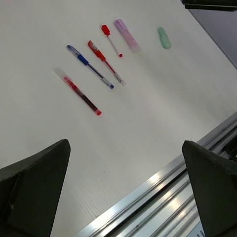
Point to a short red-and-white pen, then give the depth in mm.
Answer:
(111, 40), 530 mm

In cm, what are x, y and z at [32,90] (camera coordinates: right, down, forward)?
(-17.3, -5.6, 39.8)

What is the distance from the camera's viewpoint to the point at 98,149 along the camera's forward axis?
1.277ft

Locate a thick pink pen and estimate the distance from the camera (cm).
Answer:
(127, 35), 55.2 cm

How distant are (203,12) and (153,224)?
850mm

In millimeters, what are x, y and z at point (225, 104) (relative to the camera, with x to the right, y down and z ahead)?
(335, -43, 582)

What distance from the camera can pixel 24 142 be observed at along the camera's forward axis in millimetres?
351

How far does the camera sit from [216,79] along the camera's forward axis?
622 millimetres

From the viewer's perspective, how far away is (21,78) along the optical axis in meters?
0.401

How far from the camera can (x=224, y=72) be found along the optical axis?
0.656 m

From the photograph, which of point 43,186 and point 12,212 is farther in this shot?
point 43,186

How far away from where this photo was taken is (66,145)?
14.1 centimetres

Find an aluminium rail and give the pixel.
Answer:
[209, 148]

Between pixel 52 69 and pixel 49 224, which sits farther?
pixel 52 69

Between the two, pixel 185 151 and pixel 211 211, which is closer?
pixel 211 211

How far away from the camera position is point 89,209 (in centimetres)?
33.8

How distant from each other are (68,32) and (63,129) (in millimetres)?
266

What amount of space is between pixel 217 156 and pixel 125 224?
0.983ft

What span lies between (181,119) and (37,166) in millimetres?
446

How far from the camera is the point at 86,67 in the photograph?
0.466m
